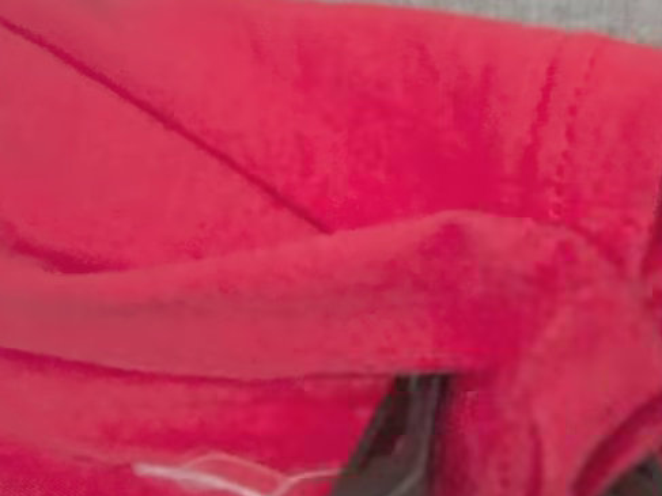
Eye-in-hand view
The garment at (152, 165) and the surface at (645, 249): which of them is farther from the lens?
The more distant is the garment at (152, 165).

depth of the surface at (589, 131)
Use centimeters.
It's 7.8 cm away.

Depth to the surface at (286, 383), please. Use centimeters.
It's roughly 10.8 cm from the lens.

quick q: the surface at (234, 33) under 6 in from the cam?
yes

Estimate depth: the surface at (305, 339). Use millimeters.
The camera is 102 mm from the surface at (305, 339).

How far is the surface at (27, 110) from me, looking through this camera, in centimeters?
Close to 13.4 cm.

